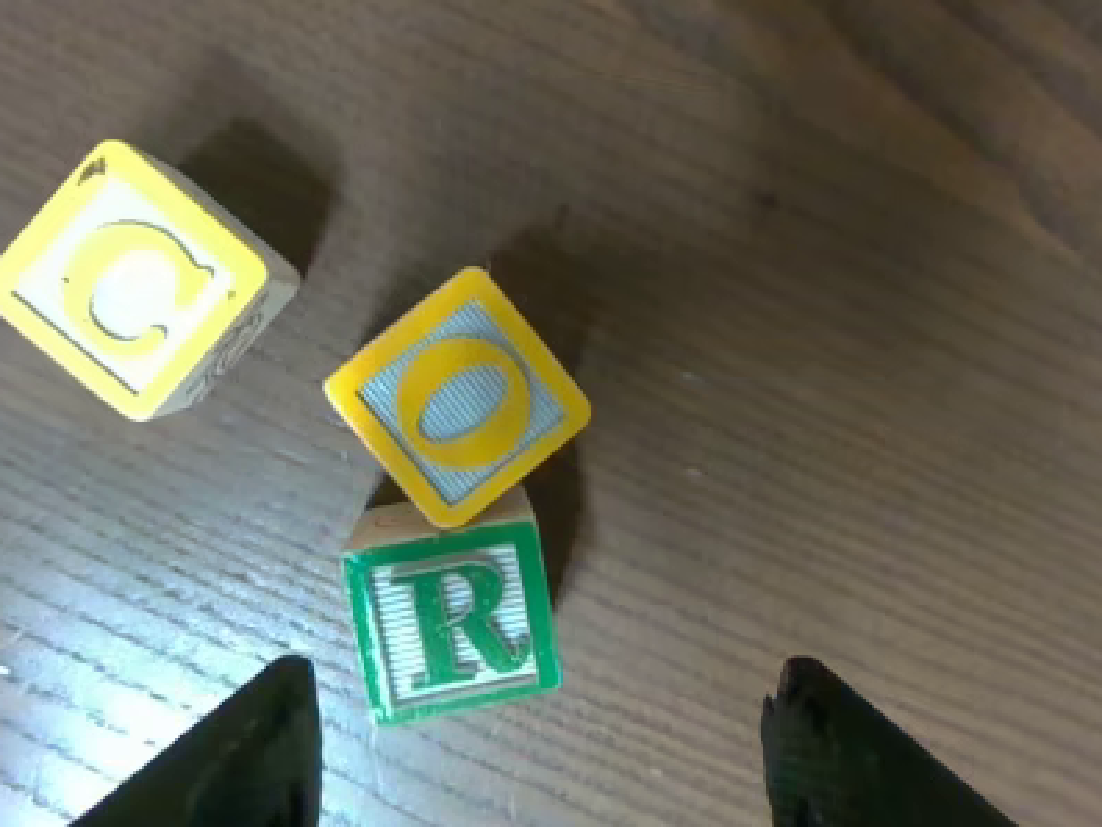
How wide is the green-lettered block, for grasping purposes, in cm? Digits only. 2.9
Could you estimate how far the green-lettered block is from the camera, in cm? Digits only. 13.6
